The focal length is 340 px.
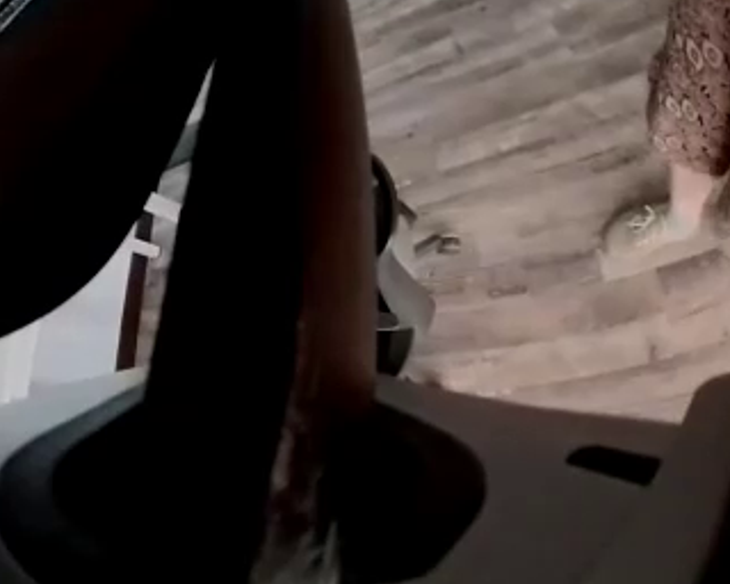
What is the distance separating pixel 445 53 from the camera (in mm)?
1085

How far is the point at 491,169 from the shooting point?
3.322 feet

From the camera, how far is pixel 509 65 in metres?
1.00

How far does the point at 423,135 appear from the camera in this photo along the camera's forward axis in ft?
3.61

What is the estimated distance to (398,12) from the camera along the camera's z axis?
1171 millimetres

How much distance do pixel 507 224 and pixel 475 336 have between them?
0.31m

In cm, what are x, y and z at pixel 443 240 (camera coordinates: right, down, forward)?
(23.4, -14.4, 105.6)

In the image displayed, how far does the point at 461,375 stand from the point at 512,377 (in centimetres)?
12.8

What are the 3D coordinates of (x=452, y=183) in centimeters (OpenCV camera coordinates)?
(27.7, -31.3, 105.4)

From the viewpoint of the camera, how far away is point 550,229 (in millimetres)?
943

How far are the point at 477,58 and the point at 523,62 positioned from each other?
153 millimetres

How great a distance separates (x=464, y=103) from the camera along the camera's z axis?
3.453ft

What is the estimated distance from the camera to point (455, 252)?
1040 mm

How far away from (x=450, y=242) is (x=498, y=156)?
29.2 centimetres

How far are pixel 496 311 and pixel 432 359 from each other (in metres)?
0.21

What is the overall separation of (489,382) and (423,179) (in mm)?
609

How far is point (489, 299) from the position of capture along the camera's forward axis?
989mm

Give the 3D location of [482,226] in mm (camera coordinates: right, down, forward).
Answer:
(337, -171, 1012)
